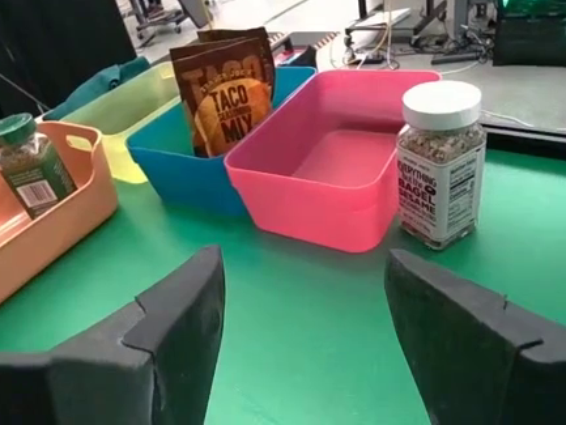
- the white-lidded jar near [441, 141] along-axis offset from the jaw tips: 15.6 centimeters
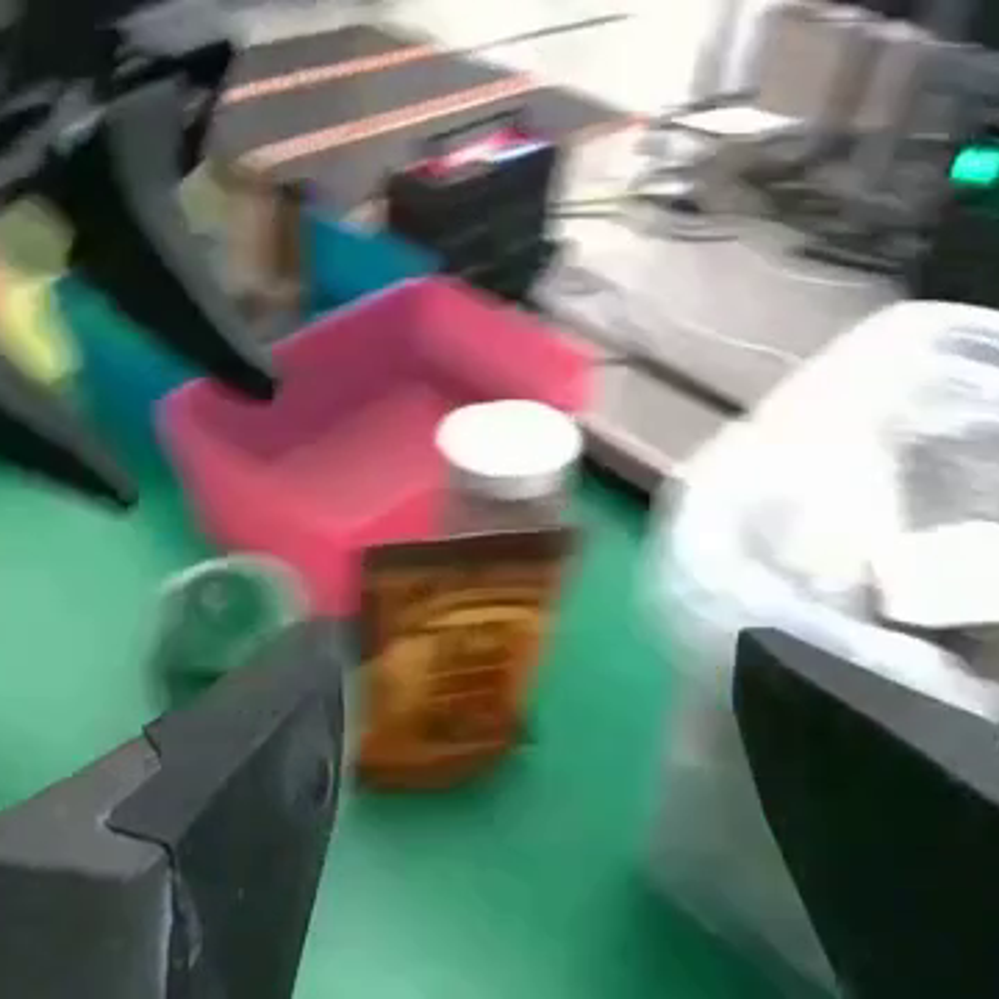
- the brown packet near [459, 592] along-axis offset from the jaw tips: 16.6 centimeters
